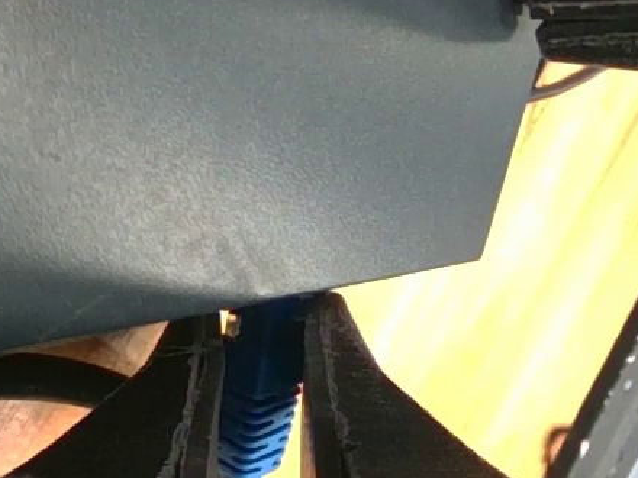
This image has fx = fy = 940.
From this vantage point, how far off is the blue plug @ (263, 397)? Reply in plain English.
In camera coordinates, the blue plug @ (263, 397) has a depth of 139 mm.
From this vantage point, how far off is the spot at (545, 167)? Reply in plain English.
In camera coordinates, the spot at (545, 167) has a depth of 269 mm.
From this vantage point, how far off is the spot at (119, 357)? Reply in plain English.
In camera coordinates, the spot at (119, 357) has a depth of 142 mm.
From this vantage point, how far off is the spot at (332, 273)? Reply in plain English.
In camera coordinates, the spot at (332, 273) has a depth of 130 mm.
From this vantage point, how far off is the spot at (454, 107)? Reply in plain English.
In camera coordinates, the spot at (454, 107) has a depth of 141 mm.
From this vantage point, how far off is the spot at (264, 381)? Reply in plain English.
In camera coordinates, the spot at (264, 381) has a depth of 137 mm.
